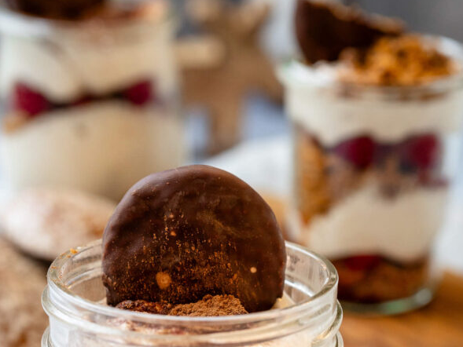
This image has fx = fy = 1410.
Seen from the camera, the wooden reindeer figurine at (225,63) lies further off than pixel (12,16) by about 9.3 inches.
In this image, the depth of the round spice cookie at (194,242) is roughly 13.5 inches.
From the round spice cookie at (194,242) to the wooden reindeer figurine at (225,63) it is 19.1 inches.
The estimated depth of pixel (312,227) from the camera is 21.2 inches.
